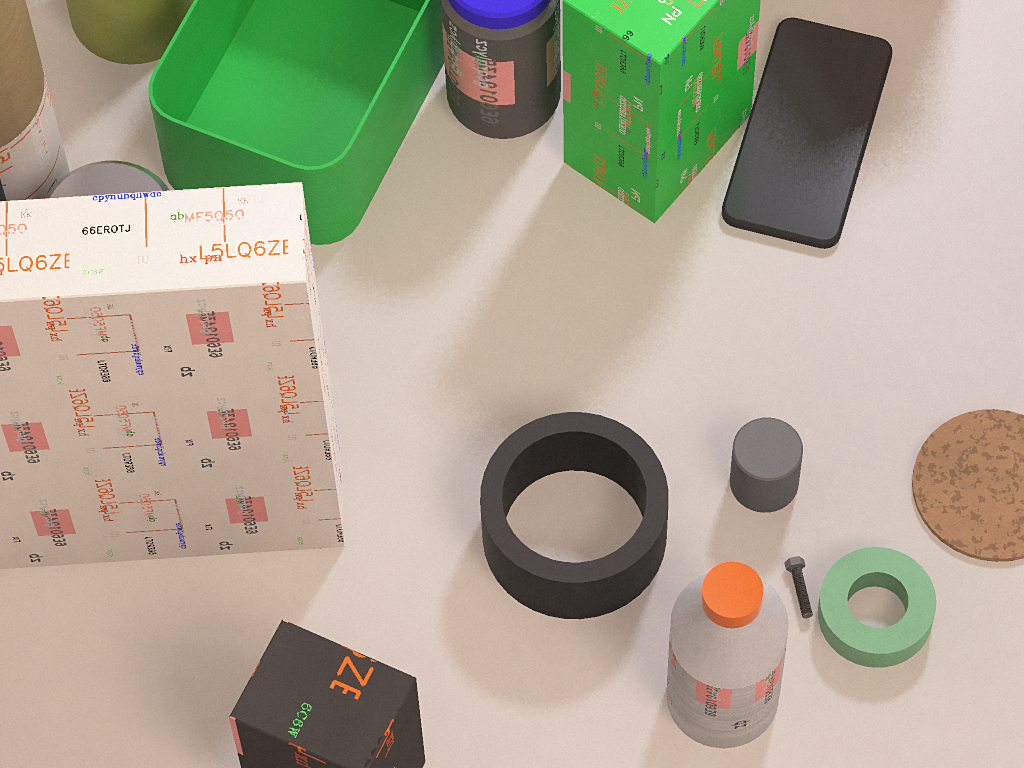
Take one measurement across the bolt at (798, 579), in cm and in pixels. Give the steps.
True span: about 3.4 cm
Edges: (793, 557), (808, 617)
Span in the image = sqrt((808 - 793)^2 + (617 - 557)^2) = 62 px
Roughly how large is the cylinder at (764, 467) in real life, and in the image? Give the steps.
True span: about 5.1 cm
Edges: (759, 511), (771, 418)
Span in the image = sqrt((771 - 759)^2 + (511 - 418)^2) = 94 px
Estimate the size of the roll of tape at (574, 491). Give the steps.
True span: about 10.9 cm
Edges: (574, 412), (574, 618)
Span in the image = 618 - 412 = 206 px
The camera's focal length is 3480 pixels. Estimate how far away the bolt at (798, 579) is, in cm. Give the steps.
Distance = focal length * true span / span in the image = 3480 * 3.4 / 62 = 190.8 cm
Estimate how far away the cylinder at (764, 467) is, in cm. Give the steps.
Distance = focal length * true span / span in the image = 3480 * 5.1 / 94 = 188.8 cm
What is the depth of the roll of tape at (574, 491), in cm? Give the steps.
Distance = focal length * true span / span in the image = 3480 * 10.9 / 206 = 184.1 cm
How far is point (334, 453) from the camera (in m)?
1.805
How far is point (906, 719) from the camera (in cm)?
181.5
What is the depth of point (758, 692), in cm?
175.1
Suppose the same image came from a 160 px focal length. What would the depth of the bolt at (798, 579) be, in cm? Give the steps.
Distance = focal length * true span / span in the image = 160 * 3.4 / 62 = 8.8 cm
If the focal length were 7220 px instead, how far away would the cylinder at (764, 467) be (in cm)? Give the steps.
Distance = focal length * true span / span in the image = 7220 * 5.1 / 94 = 391.7 cm
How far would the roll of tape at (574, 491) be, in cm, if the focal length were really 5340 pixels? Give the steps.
Distance = focal length * true span / span in the image = 5340 * 10.9 / 206 = 282.6 cm
